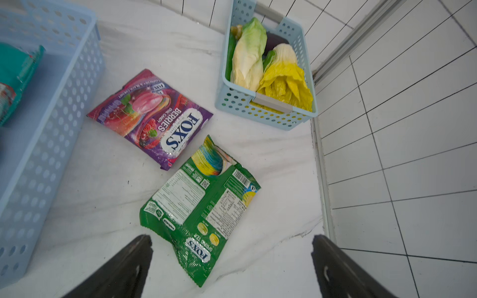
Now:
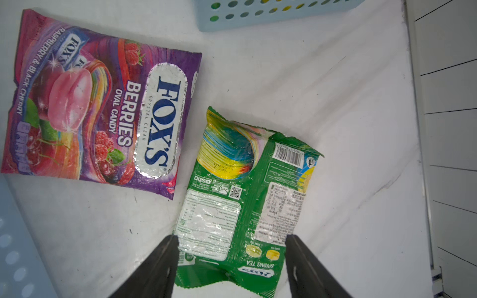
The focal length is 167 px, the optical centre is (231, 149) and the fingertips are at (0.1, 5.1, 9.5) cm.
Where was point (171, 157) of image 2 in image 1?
[179, 146]
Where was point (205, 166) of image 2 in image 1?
[194, 161]
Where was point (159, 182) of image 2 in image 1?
[166, 157]
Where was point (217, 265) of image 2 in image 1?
[173, 230]
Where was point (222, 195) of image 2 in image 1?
[196, 181]
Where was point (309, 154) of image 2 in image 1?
[253, 184]
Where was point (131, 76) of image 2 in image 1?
[179, 107]
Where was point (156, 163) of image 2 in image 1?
[170, 146]
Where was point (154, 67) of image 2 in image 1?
[190, 108]
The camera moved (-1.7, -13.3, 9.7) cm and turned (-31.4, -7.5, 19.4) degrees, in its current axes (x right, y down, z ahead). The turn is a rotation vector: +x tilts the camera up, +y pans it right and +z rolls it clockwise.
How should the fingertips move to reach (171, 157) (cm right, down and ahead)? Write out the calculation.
In image 1: (179, 146)
Lens distortion: small
Corrected for the turn = (179, 146) rotated by (31.4, 7.5, -19.4) degrees = (182, 64)
Shift in y = 64 − 157 = -93 px
Pixels from centre = 64 − 149 = -85 px
Depth = (focal length × move down − pixels from centre × move ahead) / shift = (167 × (-13.3) − (-85) × 9.7) / (-93) = (-2221.1 − (-824.5)) / (-93) = -1396.6 / (-93) = 15.0 cm
Right of the camera = (x − centre x) × depth / focal length = (171 − 231) × 15.0 / 167 = -5.4 cm
Down from the camera = (y − centre y) × depth / focal length = (157 − 149) × 15.0 / 167 = 0.7 cm
Offset = (right, down, depth) − fingertips = (-5.4, 0.7, 15.0) − (0.1, 5.1, 9.5) = (-5.5, -4.4, 5.5) cm
Would the fingertips close on that exact spot? no
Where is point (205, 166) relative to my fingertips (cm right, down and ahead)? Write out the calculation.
In image 1: (194, 161)
Lens distortion: small
Corrected for the turn = (194, 161) rotated by (31.4, 7.5, -19.4) degrees = (204, 75)
Shift in y = 75 − 166 = -91 px
Pixels from centre = 75 − 149 = -74 px
Depth = (focal length × move down − pixels from centre × move ahead) / shift = (167 × (-13.3) − (-74) × 9.7) / (-91) = (-2221.1 − (-717.8)) / (-91) = -1503.3 / (-91) = 16.5 cm
Right of the camera = (x − centre x) × depth / focal length = (205 − 231) × 16.5 / 167 = -2.6 cm
Down from the camera = (y − centre y) × depth / focal length = (166 − 149) × 16.5 / 167 = 1.7 cm
Offset = (right, down, depth) − fingertips = (-2.6, 1.7, 16.5) − (0.1, 5.1, 9.5) = (-2.7, -3.4, 7.0) cm
Would the fingertips close on that exact spot? no
